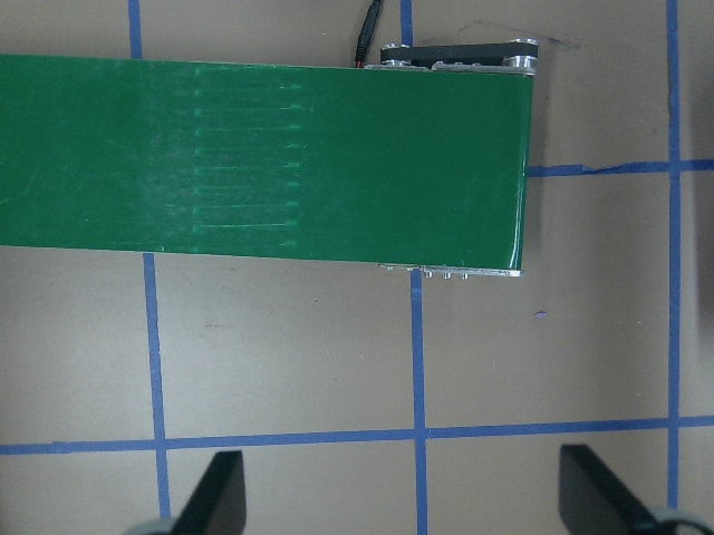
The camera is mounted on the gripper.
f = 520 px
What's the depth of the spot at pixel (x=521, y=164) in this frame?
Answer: 40.7 cm.
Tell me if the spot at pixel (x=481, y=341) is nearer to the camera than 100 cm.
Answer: Yes.
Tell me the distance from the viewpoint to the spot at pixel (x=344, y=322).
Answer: 48.9 cm.
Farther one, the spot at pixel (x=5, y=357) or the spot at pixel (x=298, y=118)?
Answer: The spot at pixel (x=5, y=357).
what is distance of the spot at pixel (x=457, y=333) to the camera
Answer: 49.2 cm.
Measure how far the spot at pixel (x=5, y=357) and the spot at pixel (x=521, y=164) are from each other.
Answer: 50.2 cm.
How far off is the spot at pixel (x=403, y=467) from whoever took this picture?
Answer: 50.1 cm.
